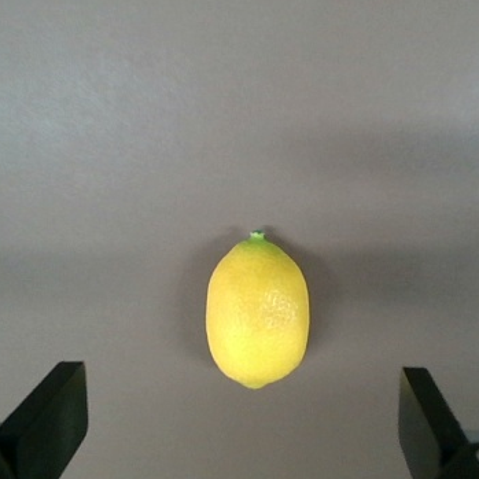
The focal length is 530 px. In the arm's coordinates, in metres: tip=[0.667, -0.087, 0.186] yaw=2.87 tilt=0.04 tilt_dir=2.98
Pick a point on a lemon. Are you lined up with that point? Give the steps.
Lemon: at (257, 310)
Where the gripper would land: (248, 282)
Gap right in the image ~ 0.004 m
Gap up in the image ~ -0.015 m
Image right, in the arm's axes = (cos(yaw), sin(yaw)) = (cos(2.87), sin(2.87)) = (-0.963, 0.268)
Image up, in the arm's axes = (-sin(yaw), cos(yaw)) = (-0.268, -0.963)
Move = gap right * image right + gap up * image up = 0.004 * (-0.963, 0.268) + (-0.015) * (-0.268, -0.963) = (0.000, 0.016) m
Goal = tip + move = (0.667, -0.087) + (0.000, 0.016) = (0.667, -0.071) m
Distance to move = sqrt(0.000**2 + 0.016**2) = 0.016 m
Lined up (within 0.02 m)? 0.016 < 0.02, so yes
